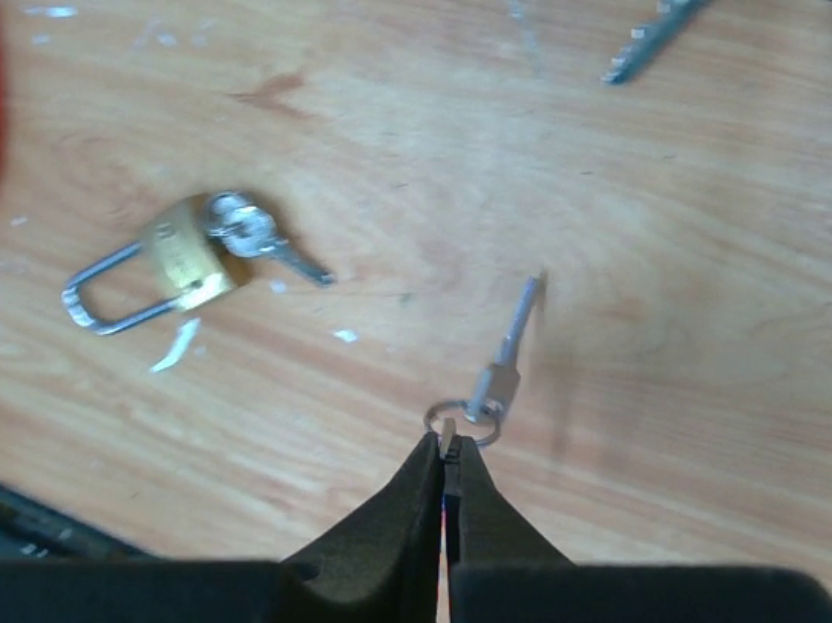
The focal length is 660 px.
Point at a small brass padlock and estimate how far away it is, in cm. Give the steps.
Location: (213, 221)
Edge pixels: (148, 225), (195, 307)
Size in the image = √((195 − 148)² + (307 − 225)²) = 95 px
True size ≈ 2.8 cm
Distance = focal length × true size / size in the image = 660 × 2.8 / 95 = 19.5 cm
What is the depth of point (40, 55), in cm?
20.1
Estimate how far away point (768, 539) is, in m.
0.18
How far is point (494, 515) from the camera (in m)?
0.10
